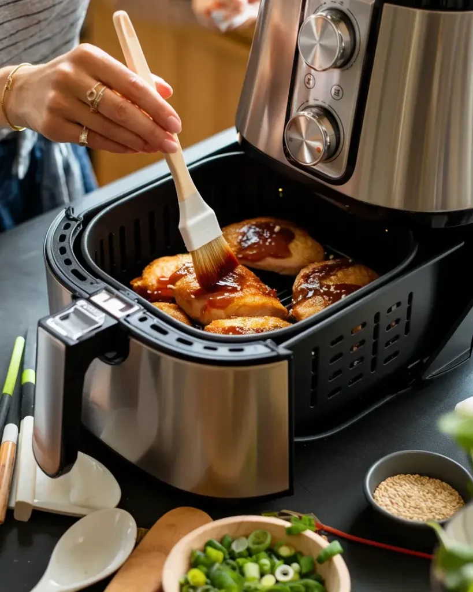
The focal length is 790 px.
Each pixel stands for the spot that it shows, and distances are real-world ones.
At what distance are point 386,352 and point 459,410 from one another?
0.10 meters

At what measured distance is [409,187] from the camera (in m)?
0.82

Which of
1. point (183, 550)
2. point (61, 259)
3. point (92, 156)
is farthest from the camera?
point (92, 156)

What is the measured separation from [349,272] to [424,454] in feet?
0.85

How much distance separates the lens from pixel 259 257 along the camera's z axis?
1047 millimetres

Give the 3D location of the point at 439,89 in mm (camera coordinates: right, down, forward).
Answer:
(199, -202, 773)

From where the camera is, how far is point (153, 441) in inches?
32.2

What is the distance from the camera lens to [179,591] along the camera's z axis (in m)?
0.70

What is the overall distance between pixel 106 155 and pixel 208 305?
5.43 ft

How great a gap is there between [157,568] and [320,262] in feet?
1.47

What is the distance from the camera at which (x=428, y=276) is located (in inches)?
35.8

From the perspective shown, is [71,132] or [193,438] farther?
[71,132]

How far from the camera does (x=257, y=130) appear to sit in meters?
0.94

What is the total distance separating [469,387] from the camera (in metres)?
0.97

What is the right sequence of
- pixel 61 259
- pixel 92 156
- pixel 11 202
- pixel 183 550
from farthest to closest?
pixel 92 156
pixel 11 202
pixel 61 259
pixel 183 550

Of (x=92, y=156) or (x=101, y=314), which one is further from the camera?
(x=92, y=156)

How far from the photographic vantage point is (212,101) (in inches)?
87.3

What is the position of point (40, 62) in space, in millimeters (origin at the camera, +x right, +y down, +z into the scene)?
(-336, -399, 1352)

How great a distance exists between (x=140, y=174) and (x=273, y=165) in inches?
16.4

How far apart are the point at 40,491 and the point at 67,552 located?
0.29 feet

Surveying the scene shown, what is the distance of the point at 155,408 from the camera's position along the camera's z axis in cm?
79

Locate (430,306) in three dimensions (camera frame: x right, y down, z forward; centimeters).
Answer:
(23, 1, 95)

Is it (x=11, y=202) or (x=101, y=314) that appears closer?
(x=101, y=314)
